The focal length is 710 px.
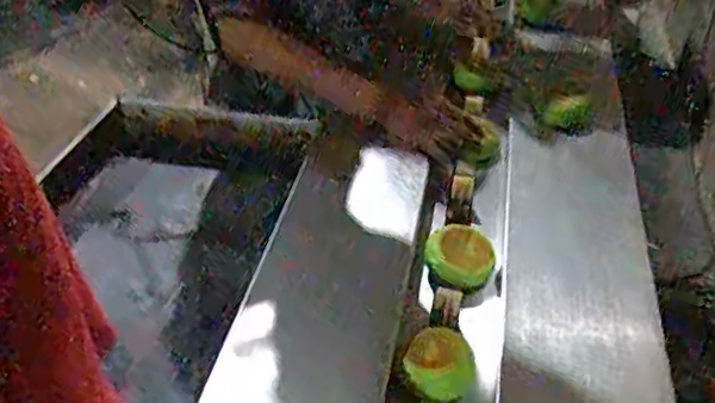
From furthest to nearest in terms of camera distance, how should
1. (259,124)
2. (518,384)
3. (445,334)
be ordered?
(259,124) > (445,334) > (518,384)

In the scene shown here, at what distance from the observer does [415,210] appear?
3.069 ft

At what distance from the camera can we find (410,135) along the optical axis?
102.3 centimetres

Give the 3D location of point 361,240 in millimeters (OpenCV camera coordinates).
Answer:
(5, 49, 900)

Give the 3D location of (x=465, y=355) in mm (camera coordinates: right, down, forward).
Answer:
(115, 165, 757)

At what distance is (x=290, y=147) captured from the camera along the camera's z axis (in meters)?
0.883

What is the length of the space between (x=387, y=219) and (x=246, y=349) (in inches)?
10.27

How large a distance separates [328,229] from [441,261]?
14.9 cm

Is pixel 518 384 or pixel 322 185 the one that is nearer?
pixel 518 384

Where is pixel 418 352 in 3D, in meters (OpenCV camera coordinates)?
(0.067, 0.164, 0.771)

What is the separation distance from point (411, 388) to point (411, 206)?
27.3cm

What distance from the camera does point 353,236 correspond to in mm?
897

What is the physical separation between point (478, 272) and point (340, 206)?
19.3 cm

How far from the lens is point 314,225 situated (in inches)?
35.27

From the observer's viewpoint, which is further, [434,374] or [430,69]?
[430,69]

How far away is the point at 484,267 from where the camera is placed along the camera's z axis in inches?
35.09

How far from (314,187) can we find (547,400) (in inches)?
14.94

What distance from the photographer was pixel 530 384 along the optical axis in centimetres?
69.9

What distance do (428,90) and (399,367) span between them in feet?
1.268

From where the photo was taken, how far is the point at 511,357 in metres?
0.719

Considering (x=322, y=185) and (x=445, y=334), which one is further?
(x=322, y=185)

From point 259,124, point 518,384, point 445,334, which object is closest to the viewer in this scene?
point 518,384

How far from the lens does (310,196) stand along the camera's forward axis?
2.935 feet
